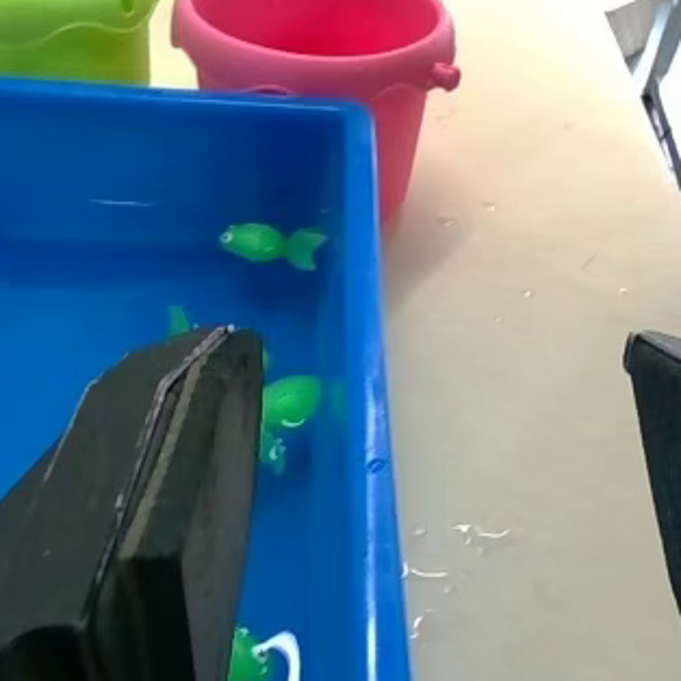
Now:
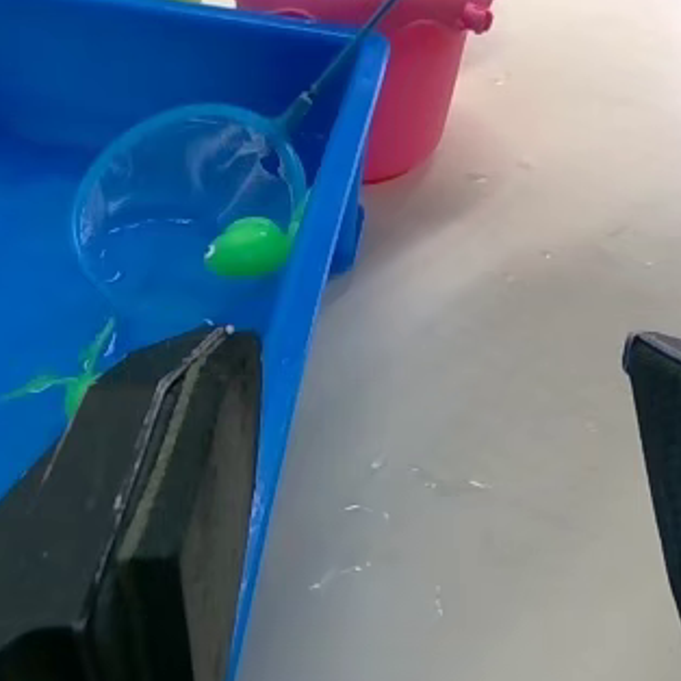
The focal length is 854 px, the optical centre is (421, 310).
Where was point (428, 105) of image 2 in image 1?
[398, 160]
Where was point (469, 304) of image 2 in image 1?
[468, 352]
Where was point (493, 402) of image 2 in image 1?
[514, 448]
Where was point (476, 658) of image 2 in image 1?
out of view
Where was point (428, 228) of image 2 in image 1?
[411, 280]
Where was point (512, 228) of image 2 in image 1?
[489, 269]
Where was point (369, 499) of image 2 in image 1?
[426, 565]
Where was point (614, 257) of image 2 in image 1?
[588, 285]
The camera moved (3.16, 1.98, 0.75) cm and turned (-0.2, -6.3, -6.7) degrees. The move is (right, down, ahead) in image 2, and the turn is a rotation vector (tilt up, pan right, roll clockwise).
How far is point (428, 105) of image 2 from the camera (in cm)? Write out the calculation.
In image 1: (398, 160)
Lens distortion: small
Without the rotation = (398, 160) rotated by (0.2, 6.3, 6.7) degrees = (510, 160)
Shift in x = 510 - 428 = 82 px
Pixels from centre = 510 - 421 = 89 px
Depth = (focal length * move right - pixels from centre * move ahead) / shift = (854 * 3.16 - 89 * 0.75) / 82 = (2698.64 - 66.75) / 82 = 2631.89 / 82 = 32.1 cm
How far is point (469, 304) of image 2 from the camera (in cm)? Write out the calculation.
In image 1: (468, 352)
Lens distortion: small
Without the rotation = (468, 352) rotated by (0.2, 6.3, 6.7) degrees = (558, 360)
Shift in x = 558 - 469 = 89 px
Pixels from centre = 558 - 421 = 137 px
Depth = (focal length * move right - pixels from centre * move ahead) / shift = (854 * 3.16 - 137 * 0.75) / 89 = (2698.64 - 102.75) / 89 = 2595.89 / 89 = 29.2 cm
